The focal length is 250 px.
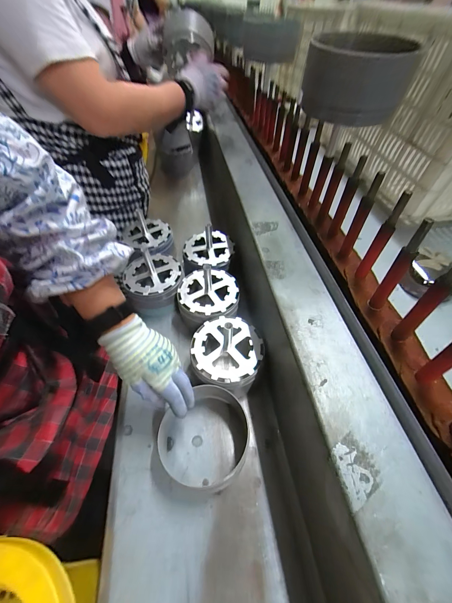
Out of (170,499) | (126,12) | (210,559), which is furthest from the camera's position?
(126,12)

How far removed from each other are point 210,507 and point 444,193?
643 mm

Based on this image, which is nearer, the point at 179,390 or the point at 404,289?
the point at 179,390

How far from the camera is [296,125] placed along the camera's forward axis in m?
0.523

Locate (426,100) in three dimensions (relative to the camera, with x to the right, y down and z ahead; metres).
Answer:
(0.349, -0.349, 0.437)

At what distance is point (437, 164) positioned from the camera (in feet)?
1.367

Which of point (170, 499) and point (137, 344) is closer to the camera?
point (137, 344)

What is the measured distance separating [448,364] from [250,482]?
31.0cm

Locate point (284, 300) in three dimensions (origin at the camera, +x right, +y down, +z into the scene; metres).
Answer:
(0.087, -0.002, 0.373)

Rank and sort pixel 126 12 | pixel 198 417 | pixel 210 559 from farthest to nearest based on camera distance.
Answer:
pixel 126 12
pixel 198 417
pixel 210 559

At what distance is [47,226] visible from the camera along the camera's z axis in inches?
10.27

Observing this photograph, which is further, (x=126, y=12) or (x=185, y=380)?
(x=126, y=12)

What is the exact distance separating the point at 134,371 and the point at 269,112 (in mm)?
840

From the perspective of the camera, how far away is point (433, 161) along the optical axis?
421 millimetres

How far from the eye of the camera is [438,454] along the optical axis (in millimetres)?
238

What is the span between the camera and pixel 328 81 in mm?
301

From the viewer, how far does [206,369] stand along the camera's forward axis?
0.418 m

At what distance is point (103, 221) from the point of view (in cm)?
31.1

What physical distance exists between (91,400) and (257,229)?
1.534 ft

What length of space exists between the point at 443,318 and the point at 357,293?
134 mm

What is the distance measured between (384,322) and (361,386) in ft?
0.280

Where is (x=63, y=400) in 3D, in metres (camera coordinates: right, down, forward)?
(-0.234, 0.142, 0.362)

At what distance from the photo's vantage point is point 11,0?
36.6 centimetres
